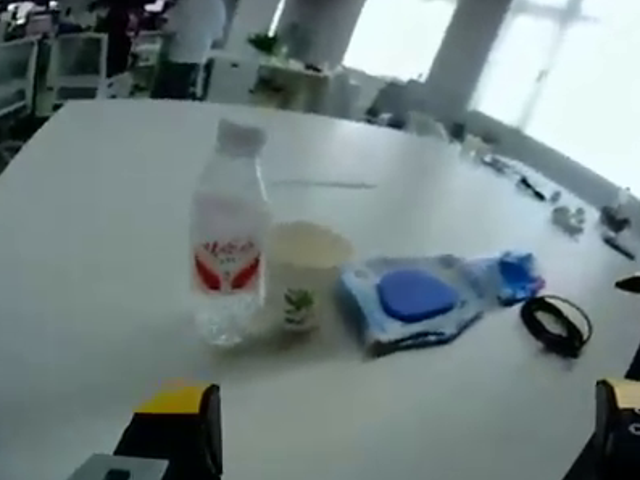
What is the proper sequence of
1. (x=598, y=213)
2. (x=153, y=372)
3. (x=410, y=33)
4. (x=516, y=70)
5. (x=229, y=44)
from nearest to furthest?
(x=153, y=372) < (x=598, y=213) < (x=516, y=70) < (x=410, y=33) < (x=229, y=44)

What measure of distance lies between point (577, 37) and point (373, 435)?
292.3 cm

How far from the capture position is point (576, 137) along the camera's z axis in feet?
6.20

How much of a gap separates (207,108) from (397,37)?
332.1cm

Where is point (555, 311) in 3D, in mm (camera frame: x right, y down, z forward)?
(334, 106, 401)

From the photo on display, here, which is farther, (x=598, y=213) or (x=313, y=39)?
(x=313, y=39)

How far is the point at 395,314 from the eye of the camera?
336mm

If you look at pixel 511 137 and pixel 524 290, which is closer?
pixel 524 290

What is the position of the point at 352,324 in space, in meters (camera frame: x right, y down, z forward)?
(0.030, 0.082, 0.326)

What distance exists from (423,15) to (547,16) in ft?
4.84

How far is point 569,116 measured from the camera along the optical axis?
1.90m

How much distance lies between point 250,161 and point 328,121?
99.7 centimetres

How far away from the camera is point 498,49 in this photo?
231.7 centimetres

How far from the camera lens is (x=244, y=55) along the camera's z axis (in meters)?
2.91

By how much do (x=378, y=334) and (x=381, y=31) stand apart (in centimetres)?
422.8

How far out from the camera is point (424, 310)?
349 mm

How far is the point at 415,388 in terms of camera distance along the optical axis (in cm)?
26.7

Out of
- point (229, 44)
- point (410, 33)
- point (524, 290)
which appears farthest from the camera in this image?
point (229, 44)

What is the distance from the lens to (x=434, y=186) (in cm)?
79.8

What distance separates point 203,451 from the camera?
7.2 centimetres

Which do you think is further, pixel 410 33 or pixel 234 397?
pixel 410 33

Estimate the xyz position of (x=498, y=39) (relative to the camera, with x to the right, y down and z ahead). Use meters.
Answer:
(1.447, -1.778, 2.298)

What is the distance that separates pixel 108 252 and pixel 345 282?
26.3 centimetres
